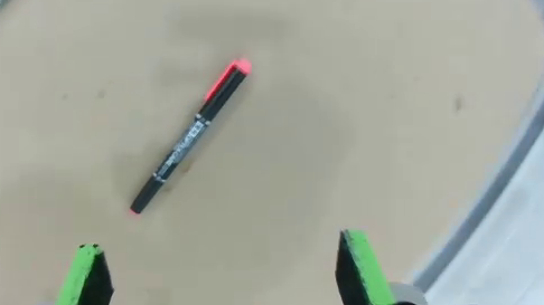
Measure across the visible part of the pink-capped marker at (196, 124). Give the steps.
Actual size ≈ 13.4 cm
Endpoints: (132, 211), (245, 60)
Size in pixels = √((245 - 132)² + (211 - 60)²) = 189 px
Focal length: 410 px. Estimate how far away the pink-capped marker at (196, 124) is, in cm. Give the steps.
Depth = focal length · actual size / size in pixels = 410 · 13.4 / 189 = 29.1 cm
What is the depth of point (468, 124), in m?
0.30
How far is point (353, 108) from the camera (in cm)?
29.0
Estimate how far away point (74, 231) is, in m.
0.29
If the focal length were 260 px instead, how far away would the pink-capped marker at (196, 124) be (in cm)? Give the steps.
Depth = focal length · actual size / size in pixels = 260 · 13.4 / 189 = 18.4 cm
